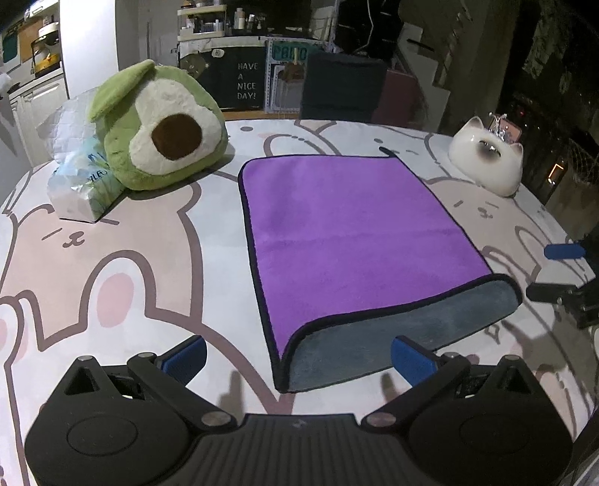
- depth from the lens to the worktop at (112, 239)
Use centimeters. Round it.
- 27 centimeters.
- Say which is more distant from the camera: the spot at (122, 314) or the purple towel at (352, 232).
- The purple towel at (352, 232).
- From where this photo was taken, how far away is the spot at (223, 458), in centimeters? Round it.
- 5 centimeters.
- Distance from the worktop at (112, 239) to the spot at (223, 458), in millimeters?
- 314 millimeters.
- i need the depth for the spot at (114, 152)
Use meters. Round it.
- 0.27 meters.
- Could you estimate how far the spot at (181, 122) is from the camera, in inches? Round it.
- 12 inches.
